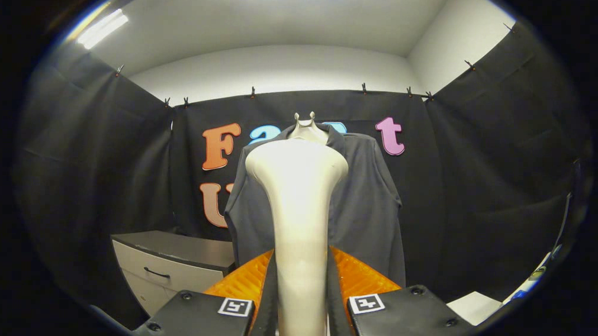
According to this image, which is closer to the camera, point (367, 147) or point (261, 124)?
point (367, 147)

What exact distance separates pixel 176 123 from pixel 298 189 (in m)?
1.54

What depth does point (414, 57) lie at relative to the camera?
1.96 m

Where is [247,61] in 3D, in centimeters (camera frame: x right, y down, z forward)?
(-64.7, -152.6, 200.8)

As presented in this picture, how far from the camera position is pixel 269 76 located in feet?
6.40

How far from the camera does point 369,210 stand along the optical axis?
0.46m

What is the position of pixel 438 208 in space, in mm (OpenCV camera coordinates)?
(894, 296, 985)

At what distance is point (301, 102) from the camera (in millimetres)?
1276

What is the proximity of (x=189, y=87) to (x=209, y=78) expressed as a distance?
27.5 cm

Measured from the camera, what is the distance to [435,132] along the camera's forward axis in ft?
3.81

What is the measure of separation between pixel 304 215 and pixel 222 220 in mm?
1182

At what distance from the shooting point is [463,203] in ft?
2.81

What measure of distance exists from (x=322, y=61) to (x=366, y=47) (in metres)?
0.81

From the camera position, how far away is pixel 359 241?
0.44 metres

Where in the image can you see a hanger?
(305,125)

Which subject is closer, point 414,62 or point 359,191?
point 359,191

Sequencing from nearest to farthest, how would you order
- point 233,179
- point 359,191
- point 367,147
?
point 359,191, point 367,147, point 233,179

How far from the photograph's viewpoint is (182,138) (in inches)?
48.73

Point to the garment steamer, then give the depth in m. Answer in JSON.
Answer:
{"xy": [299, 233], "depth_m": 0.117}
